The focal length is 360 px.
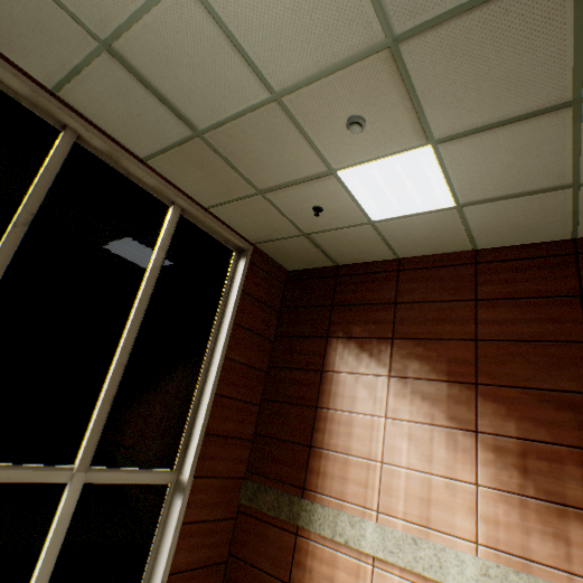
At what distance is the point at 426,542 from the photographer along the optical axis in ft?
12.1

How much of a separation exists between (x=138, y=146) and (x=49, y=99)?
84 centimetres

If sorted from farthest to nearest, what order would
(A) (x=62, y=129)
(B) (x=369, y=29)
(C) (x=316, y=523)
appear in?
(C) (x=316, y=523) > (A) (x=62, y=129) > (B) (x=369, y=29)

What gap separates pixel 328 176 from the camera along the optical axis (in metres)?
3.77

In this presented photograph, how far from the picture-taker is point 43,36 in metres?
2.85

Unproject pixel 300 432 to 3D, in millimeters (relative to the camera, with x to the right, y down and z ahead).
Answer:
(124, 1933, 4989)

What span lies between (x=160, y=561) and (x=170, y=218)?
401 cm

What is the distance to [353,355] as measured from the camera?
196 inches

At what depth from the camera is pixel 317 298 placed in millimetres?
5736

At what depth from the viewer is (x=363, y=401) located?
4.65 meters

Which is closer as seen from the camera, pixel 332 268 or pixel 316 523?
pixel 316 523

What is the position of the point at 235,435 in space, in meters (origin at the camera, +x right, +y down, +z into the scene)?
(-0.79, 2.02, 5.11)

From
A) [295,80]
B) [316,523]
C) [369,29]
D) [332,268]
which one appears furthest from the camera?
[332,268]

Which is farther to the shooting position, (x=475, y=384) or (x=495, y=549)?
(x=475, y=384)

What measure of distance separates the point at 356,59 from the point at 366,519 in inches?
178

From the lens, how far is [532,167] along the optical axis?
3144mm

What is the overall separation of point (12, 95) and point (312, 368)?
458 cm

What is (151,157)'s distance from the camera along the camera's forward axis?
4065 mm

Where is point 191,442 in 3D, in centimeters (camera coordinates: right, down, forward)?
(-126, 190, 460)

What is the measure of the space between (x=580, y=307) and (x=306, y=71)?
3.59 m

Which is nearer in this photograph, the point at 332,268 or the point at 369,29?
the point at 369,29

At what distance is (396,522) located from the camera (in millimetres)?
3926

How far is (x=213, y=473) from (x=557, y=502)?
3.76m
